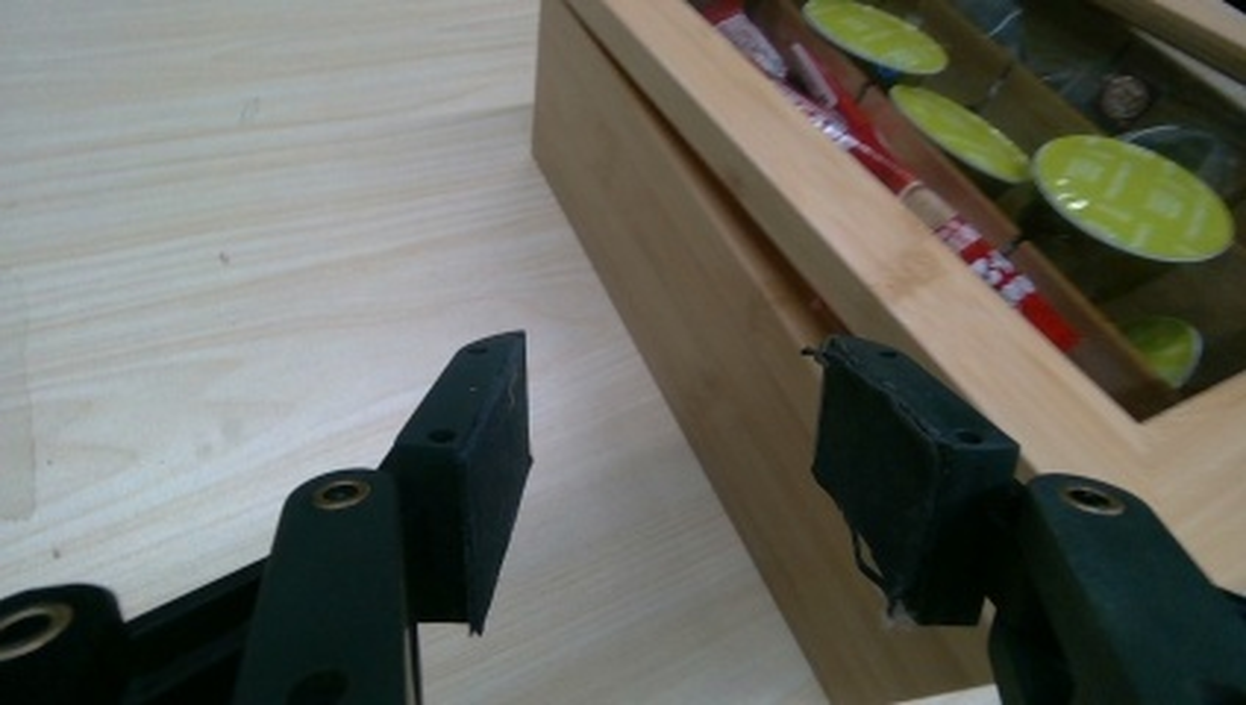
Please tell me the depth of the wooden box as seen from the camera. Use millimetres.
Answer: 155mm
